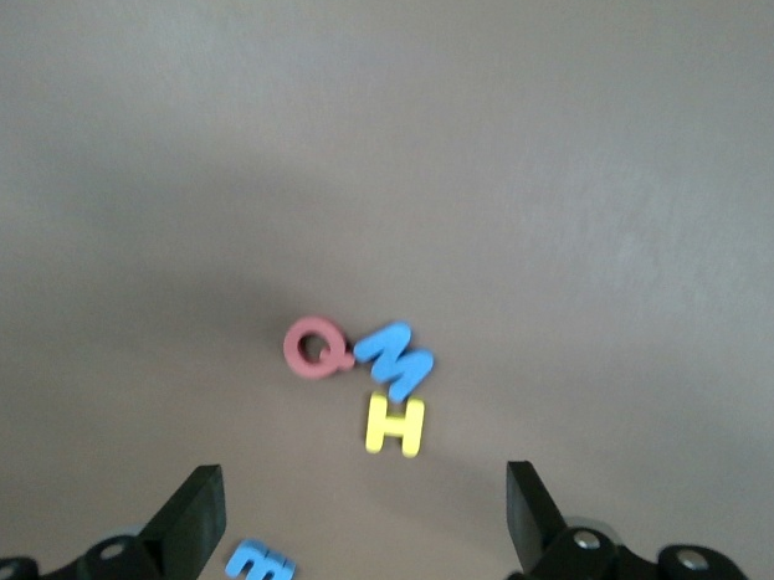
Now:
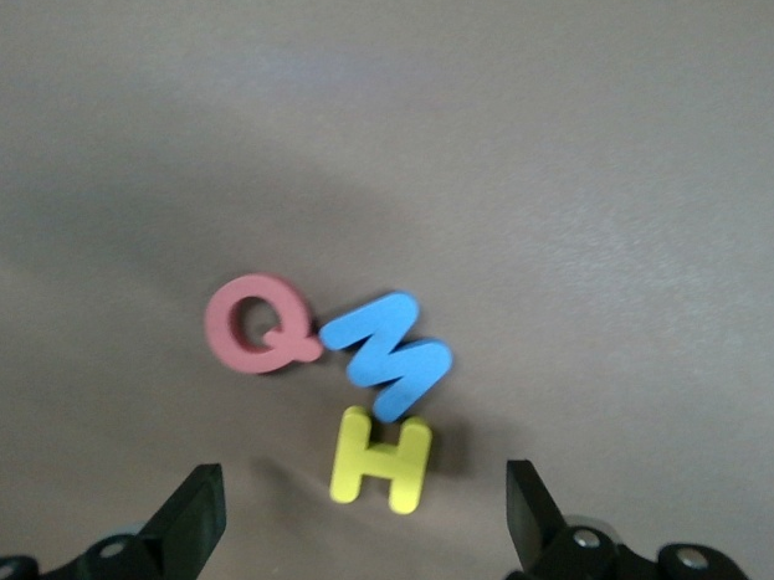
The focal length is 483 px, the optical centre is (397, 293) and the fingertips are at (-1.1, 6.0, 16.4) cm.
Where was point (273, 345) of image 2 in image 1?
[325, 361]
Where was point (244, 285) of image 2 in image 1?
[304, 324]
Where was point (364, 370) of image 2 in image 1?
[380, 373]
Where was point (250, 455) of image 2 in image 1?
[312, 426]
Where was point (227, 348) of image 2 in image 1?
[297, 364]
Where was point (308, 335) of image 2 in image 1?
[345, 354]
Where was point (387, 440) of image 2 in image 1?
[398, 412]
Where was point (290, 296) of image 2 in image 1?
[332, 329]
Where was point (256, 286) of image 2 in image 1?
[312, 324]
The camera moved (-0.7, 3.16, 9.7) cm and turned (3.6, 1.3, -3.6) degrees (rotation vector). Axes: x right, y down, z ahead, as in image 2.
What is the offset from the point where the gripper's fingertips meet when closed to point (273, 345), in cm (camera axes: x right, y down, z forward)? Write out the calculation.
Match in image 1: (325, 361)
Lens distortion: small
Corrected for the turn = (325, 361) rotated by (-3.6, -1.3, 3.6) degrees = (308, 387)
Disparity in y = 387 − 345 = 42 px
Pixels from centre = 387 − 293 = 94 px
Depth = (focal length × move down − pixels from centre × move ahead) / disparity = (483 × 3.16 − 94 × 9.7) / 42 = (1526.28 − 911.8) / 42 = 614.48 / 42 = 14.6 cm
Right of the camera = (x − centre x) × depth / focal length = (273 − 397) × 14.6 / 483 = -3.7 cm
Down from the camera = (y − centre y) × depth / focal length = (345 − 293) × 14.6 / 483 = 1.6 cm
Offset = (right, down, depth) − fingertips = (-3.7, 1.6, 14.6) − (-1.1, 6.0, 16.4) = (-2.6, -4.4, -1.8) cm
Between the fingers? no
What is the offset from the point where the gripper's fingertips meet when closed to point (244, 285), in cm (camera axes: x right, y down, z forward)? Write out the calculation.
Match in image 1: (304, 324)
Lens distortion: small
Corrected for the turn = (304, 324) rotated by (-3.6, -1.3, 3.6) degrees = (289, 349)
Disparity in y = 349 − 285 = 64 px
Pixels from centre = 349 − 293 = 56 px
Depth = (focal length × move down − pixels from centre × move ahead) / disparity = (483 × 3.16 − 56 × 9.7) / 64 = (1526.28 − 543.2) / 64 = 983.08 / 64 = 15.4 cm
Right of the camera = (x − centre x) × depth / focal length = (244 − 397) × 15.4 / 483 = -4.9 cm
Down from the camera = (y − centre y) × depth / focal length = (285 − 293) × 15.4 / 483 = -0.3 cm
Offset = (right, down, depth) − fingertips = (-4.9, -0.3, 15.4) − (-1.1, 6.0, 16.4) = (-3.8, -6.3, -1.0) cm
Between the fingers? no
